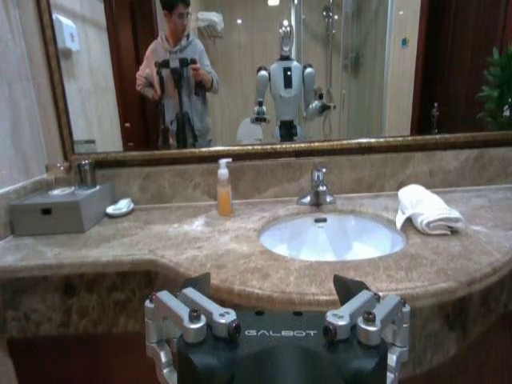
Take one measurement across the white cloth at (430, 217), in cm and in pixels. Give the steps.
Actual span ≈ 11.4 cm
Opposite edges: (429, 233), (433, 193)
Span in the image = √((433 - 429)² + (233 - 193)²) = 40 px
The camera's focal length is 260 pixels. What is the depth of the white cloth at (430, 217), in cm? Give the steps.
Distance = focal length · actual span / span in the image = 260 · 11.4 / 40 = 74.1 cm
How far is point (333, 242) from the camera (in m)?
0.833
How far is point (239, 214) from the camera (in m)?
0.947
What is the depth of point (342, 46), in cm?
311.8
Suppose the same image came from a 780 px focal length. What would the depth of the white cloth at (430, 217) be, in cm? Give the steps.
Distance = focal length · actual span / span in the image = 780 · 11.4 / 40 = 222.3 cm
